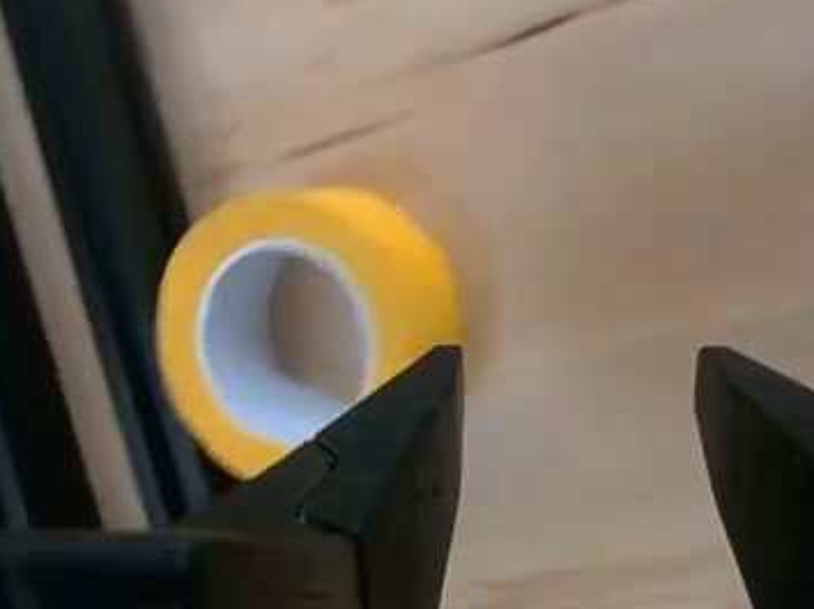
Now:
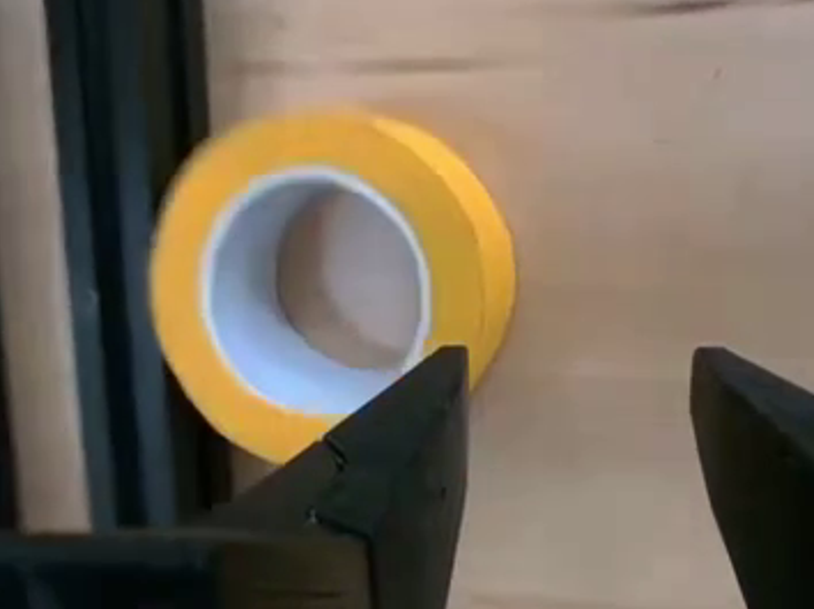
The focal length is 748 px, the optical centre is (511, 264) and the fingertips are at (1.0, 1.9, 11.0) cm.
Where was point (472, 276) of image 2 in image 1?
[408, 300]
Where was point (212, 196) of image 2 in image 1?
[192, 280]
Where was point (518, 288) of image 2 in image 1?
[463, 303]
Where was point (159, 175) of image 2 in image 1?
[153, 272]
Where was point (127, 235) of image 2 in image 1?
[140, 327]
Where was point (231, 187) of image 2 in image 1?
[205, 270]
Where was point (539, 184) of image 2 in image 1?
[463, 208]
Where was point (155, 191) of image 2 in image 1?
[151, 286]
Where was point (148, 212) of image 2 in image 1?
[150, 304]
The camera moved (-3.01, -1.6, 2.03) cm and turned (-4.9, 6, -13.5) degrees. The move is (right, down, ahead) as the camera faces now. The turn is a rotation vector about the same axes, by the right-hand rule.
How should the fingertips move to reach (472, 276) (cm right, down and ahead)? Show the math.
Match in image 1: (408, 300)
Lens distortion: small
Corrected for the turn = (408, 300) rotated by (4.9, -6, 13.5) degrees = (329, 202)
Shift in x = 329 - 472 = -143 px
Pixels from centre = 329 - 511 = -182 px
Depth = (focal length × move right - pixels from centre × move ahead) / shift = (748 × (-3.01) - (-182) × 2.03) / (-143) = (-2251.48 - (-369.46)) / (-143) = -1882.02 / (-143) = 13.2 cm
Right of the camera = (x - centre x) × depth / focal length = (472 - 511) × 13.2 / 748 = -0.7 cm
Down from the camera = (y - centre y) × depth / focal length = (276 - 264) × 13.2 / 748 = 0.2 cm
From the fingertips = (right, down, depth) - fingertips = (-0.7, 0.2, 13.2) - (1.0, 1.9, 11.0) = (-1.7, -1.7, 2.2) cm
Would the fingertips close on that exact spot? no
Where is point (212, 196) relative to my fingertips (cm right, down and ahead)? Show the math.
Match in image 1: (192, 280)
Lens distortion: small
Corrected for the turn = (192, 280) rotated by (4.9, -6, 13.5) degrees = (106, 127)
Shift in x = 106 - 212 = -106 px
Pixels from centre = 106 - 511 = -405 px
Depth = (focal length × move right - pixels from centre × move ahead) / shift = (748 × (-3.01) - (-405) × 2.03) / (-106) = (-2251.48 - (-822.15)) / (-106) = -1429.33 / (-106) = 13.5 cm
Right of the camera = (x - centre x) × depth / focal length = (212 - 511) × 13.5 / 748 = -5.4 cm
Down from the camera = (y - centre y) × depth / focal length = (196 - 264) × 13.5 / 748 = -1.2 cm
From the fingertips = (right, down, depth) - fingertips = (-5.4, -1.2, 13.5) - (1.0, 1.9, 11.0) = (-6.4, -3.1, 2.5) cm
Would the fingertips close on that exact spot? no
